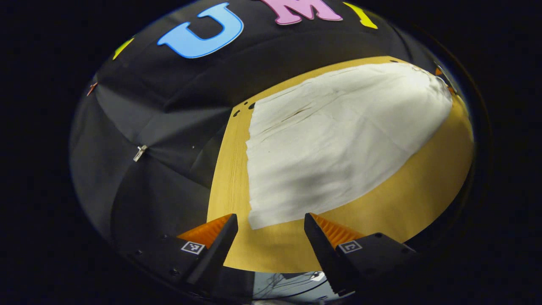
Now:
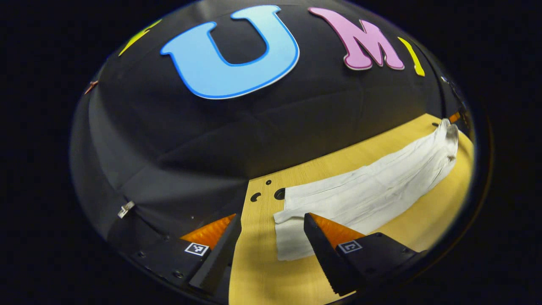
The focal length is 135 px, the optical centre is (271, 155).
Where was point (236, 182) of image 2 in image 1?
[224, 109]
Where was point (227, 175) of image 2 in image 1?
[216, 106]
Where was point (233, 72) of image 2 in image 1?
[206, 42]
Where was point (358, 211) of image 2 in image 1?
[298, 100]
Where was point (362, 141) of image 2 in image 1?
[317, 68]
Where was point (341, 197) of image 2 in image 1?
[289, 96]
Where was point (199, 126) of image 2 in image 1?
[191, 75]
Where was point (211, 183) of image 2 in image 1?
[205, 114]
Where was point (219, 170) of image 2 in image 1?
[210, 103]
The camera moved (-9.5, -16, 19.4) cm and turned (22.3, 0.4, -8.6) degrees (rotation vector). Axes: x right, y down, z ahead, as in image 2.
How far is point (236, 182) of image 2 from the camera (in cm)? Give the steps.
In image 1: (224, 109)
Lens distortion: too large to triangulate
Depth ~ 52.7 cm
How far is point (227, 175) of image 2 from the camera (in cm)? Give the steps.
In image 1: (216, 106)
Lens distortion: too large to triangulate
Depth ~ 49.7 cm
